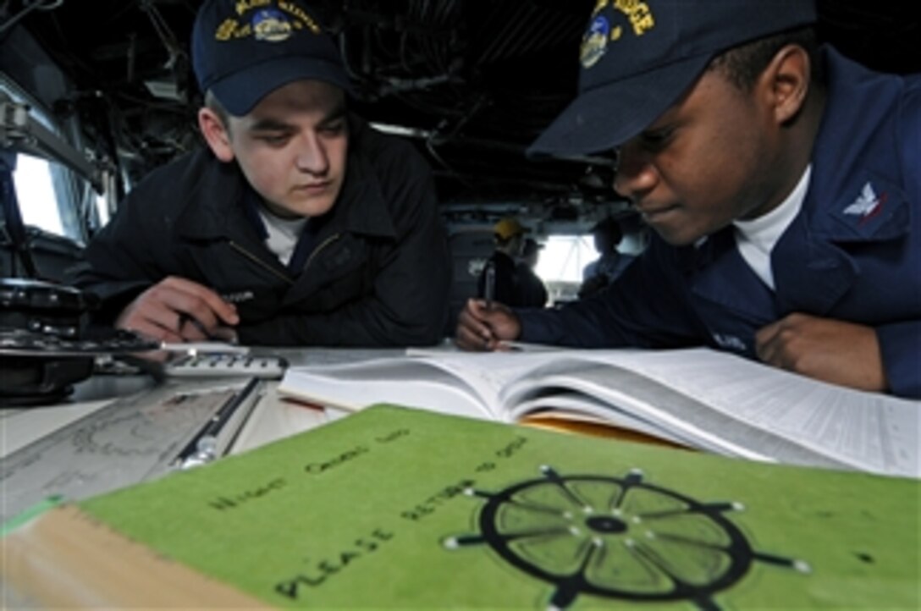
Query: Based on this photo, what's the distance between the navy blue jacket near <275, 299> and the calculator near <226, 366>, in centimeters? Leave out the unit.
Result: 43.8
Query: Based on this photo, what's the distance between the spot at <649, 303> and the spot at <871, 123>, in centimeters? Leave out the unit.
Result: 37.2
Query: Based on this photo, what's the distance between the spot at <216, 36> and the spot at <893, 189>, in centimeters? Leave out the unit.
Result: 79.8
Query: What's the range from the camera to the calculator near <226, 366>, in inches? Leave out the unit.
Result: 25.1
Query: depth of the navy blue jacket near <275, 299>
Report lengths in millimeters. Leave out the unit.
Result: 1068
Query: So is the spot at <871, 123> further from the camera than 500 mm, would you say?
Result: Yes
